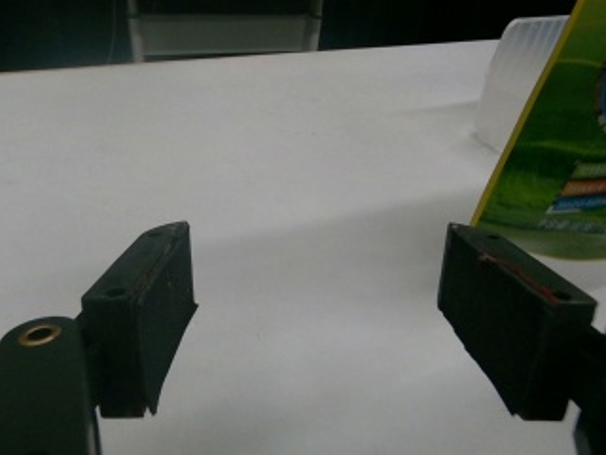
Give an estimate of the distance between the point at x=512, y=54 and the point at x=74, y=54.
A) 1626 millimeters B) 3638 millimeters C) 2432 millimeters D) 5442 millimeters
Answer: A)
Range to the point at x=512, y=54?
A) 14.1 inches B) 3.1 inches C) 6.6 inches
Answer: A)
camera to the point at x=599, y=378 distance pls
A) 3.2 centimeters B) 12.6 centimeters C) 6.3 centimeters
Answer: C)
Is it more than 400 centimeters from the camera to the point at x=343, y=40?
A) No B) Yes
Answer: A)
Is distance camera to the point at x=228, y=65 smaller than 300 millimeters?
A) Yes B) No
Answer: B)
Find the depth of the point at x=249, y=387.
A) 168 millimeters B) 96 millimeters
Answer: A)
